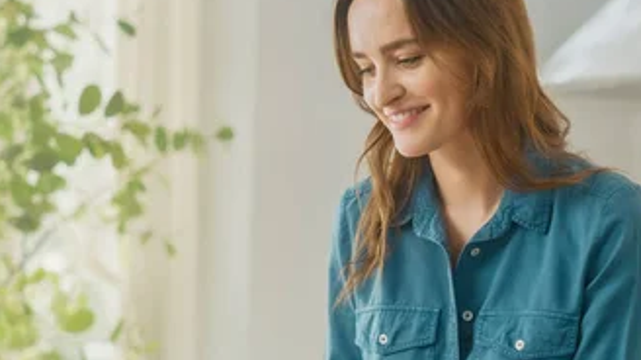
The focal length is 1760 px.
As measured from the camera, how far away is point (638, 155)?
4297 mm

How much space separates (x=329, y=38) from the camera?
3823 mm

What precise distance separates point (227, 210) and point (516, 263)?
1.83m

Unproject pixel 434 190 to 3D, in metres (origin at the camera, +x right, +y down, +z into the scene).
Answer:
(0.14, 0.01, 2.12)

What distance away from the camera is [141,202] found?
12.2 ft

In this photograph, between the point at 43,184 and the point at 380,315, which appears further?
the point at 43,184

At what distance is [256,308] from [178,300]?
0.18 metres

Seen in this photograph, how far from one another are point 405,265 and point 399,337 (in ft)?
0.30

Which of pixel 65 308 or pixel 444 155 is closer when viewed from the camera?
pixel 444 155

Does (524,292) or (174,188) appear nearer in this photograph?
(524,292)

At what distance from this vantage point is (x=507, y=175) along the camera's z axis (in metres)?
2.02

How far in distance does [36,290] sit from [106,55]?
53 cm

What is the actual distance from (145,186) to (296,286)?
1.27 ft

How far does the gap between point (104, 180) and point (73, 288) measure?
28cm

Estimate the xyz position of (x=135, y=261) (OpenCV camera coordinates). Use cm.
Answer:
(-39, 17, 375)

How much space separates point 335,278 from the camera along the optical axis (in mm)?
2196

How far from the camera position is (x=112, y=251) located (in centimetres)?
377

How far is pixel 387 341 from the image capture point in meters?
2.07

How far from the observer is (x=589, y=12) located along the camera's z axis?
14.0ft

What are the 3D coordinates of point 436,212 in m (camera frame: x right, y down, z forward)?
(0.14, 0.04, 2.09)

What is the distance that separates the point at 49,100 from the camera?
379cm
